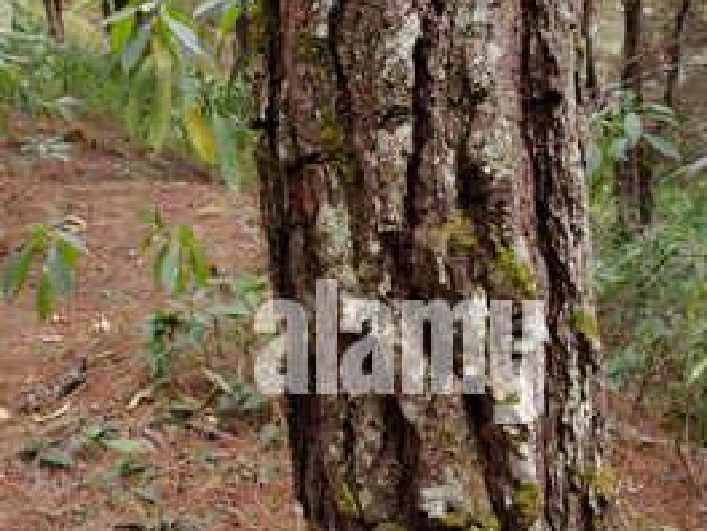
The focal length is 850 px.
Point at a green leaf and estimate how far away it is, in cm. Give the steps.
Position in the image: (137, 100)
Opposite edges: (132, 138), (145, 60)
Size in the image = sqrt((145 - 132)**2 + (138 - 60)**2) = 79 px
True size ~ 12.7 cm
Depth = focal length * true size / size in the image = 850 * 12.7 / 79 = 136.6 cm
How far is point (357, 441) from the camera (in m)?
1.040
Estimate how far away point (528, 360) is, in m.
1.033
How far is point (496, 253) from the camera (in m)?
1.002
